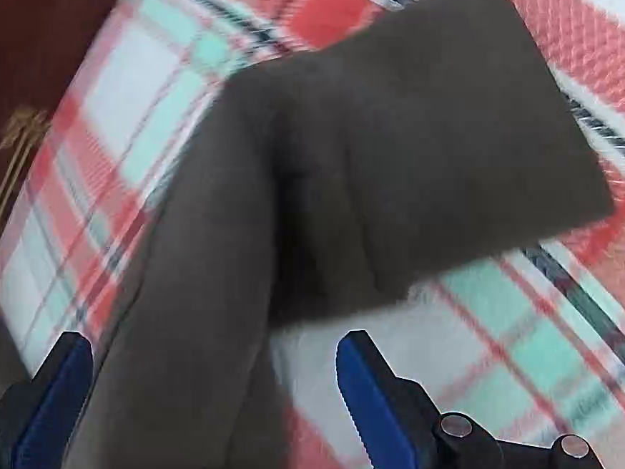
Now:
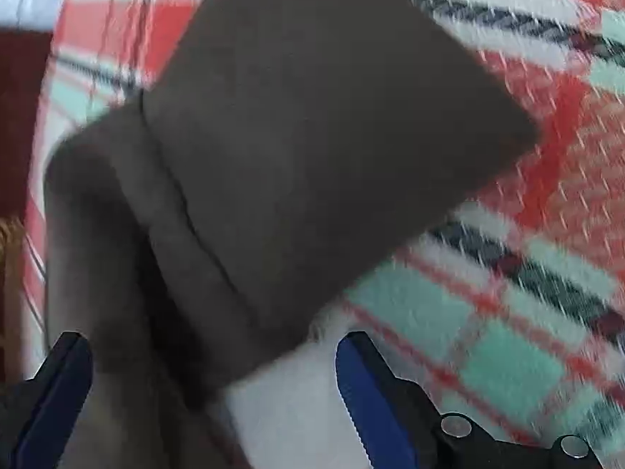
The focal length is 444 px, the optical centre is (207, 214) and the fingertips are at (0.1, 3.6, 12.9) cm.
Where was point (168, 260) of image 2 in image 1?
[317, 207]
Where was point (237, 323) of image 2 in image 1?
[360, 273]
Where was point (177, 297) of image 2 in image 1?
[315, 240]
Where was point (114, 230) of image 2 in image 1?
[267, 168]
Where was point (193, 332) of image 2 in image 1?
[318, 272]
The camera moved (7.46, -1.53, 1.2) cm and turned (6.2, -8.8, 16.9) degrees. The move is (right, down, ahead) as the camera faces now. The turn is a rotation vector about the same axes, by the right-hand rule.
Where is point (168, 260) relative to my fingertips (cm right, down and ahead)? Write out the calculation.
Same point in image 1: (317, 207)
Lens distortion: small
With the camera's turn undone = (317, 207) rotated by (-6.2, 8.8, -16.9) degrees = (392, 212)
Shift in x = 392 - 168 = 224 px
Pixels from centre = 392 - 207 = 185 px
Depth = (focal length * move right - pixels from centre * move ahead) / shift = (444 * 7.46 - 185 * 1.2) / 224 = (3312.24 - 222) / 224 = 3090.24 / 224 = 13.8 cm
Right of the camera = (x - centre x) * depth / focal length = (168 - 207) * 13.8 / 444 = -1.2 cm
Down from the camera = (y - centre y) * depth / focal length = (260 - 214) * 13.8 / 444 = 1.4 cm
Offset = (right, down, depth) - fingertips = (-1.2, 1.4, 13.8) - (0.1, 3.6, 12.9) = (-1.3, -2.2, 0.9) cm
Would closing now pinch that exact spot? no
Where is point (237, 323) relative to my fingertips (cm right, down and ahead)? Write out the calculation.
Same point in image 1: (360, 273)
Lens distortion: small
With the camera's turn undone = (360, 273) rotated by (-6.2, 8.8, -16.9) degrees = (463, 266)
Shift in x = 463 - 237 = 226 px
Pixels from centre = 463 - 207 = 256 px
Depth = (focal length * move right - pixels from centre * move ahead) / shift = (444 * 7.46 - 256 * 1.2) / 226 = (3312.24 - 307.2) / 226 = 3005.04 / 226 = 13.3 cm
Right of the camera = (x - centre x) * depth / focal length = (237 - 207) * 13.3 / 444 = 0.9 cm
Down from the camera = (y - centre y) * depth / focal length = (323 - 214) * 13.3 / 444 = 3.3 cm
Offset = (right, down, depth) - fingertips = (0.9, 3.3, 13.3) - (0.1, 3.6, 12.9) = (0.8, -0.3, 0.4) cm
Would closing now pinch that exact spot? yes
